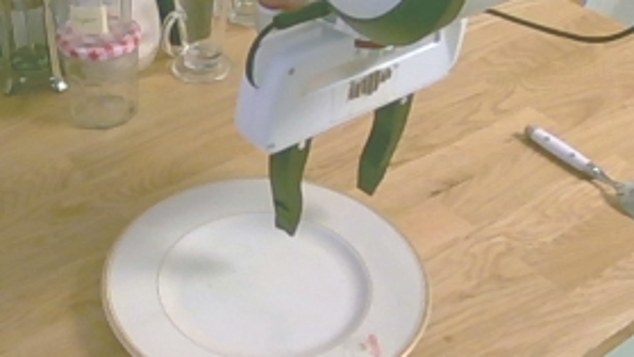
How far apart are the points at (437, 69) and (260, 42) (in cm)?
18.3
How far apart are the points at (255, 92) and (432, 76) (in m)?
0.171
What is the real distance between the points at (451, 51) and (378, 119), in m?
0.074
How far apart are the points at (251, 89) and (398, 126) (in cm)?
16.8
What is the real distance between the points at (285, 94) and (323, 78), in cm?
3.7
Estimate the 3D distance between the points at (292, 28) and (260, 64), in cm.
3.3
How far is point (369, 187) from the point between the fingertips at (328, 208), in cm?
4.1
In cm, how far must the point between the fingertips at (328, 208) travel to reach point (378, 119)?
8.1
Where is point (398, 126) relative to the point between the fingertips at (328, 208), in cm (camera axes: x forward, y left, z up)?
-2.0, -5.2, 6.5
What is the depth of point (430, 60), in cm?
66.1
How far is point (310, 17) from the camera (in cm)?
57.3
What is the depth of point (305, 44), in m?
0.573
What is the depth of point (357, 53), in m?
0.598
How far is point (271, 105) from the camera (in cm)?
57.6
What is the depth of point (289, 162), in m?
0.638
